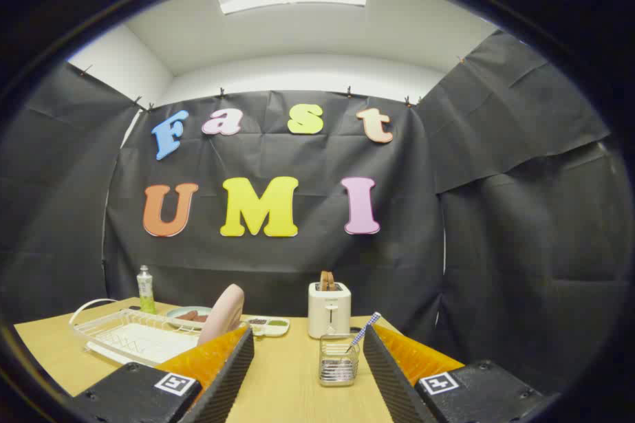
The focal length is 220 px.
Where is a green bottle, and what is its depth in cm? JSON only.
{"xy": [144, 278], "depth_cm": 60.7}
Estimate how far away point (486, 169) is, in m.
0.626
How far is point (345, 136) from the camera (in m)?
1.041
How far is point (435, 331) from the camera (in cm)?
91.6
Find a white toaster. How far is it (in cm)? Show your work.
Location: (327, 302)
Edge pixels: (308, 309), (350, 309)
Apparent size = 350 − 308 = 42 px
True size ≈ 12.0 cm
Distance = focal length × true size / apparent size = 220 × 12.0 / 42 = 62.9 cm
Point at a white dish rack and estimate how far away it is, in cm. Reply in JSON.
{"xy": [153, 337], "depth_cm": 42.5}
